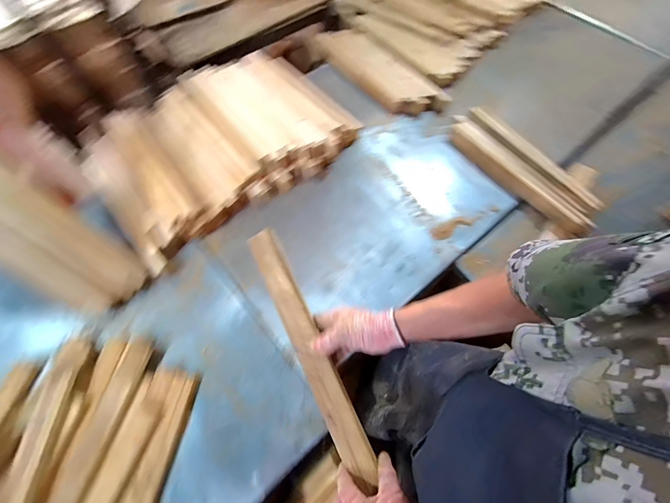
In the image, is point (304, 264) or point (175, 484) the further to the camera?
point (304, 264)

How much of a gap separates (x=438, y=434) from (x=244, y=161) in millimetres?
814

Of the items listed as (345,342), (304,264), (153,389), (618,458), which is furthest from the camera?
(304,264)

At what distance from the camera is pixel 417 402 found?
0.534 m

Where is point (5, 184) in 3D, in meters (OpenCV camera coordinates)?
(-0.694, -0.141, 0.622)

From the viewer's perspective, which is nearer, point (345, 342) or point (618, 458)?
point (618, 458)

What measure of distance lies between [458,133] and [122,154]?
1056mm

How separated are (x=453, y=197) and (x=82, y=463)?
3.629 feet

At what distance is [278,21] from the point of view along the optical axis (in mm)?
1448

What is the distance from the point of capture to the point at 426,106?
104.9cm

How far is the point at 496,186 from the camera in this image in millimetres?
930

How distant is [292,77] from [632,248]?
1078 millimetres

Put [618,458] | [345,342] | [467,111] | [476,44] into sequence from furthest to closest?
[476,44]
[467,111]
[345,342]
[618,458]

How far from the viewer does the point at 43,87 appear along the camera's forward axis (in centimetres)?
109.3

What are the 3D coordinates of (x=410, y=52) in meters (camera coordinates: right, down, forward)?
(0.317, -0.835, 1.240)

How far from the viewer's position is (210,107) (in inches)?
38.83

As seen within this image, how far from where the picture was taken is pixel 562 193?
0.873 meters

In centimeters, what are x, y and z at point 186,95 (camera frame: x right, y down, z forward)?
(-50.9, -53.1, 100.7)

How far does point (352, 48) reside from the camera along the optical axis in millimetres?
1110

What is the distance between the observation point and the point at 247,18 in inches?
56.33

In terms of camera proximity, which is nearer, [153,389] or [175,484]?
[175,484]

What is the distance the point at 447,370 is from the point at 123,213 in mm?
895

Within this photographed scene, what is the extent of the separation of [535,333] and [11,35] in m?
1.766
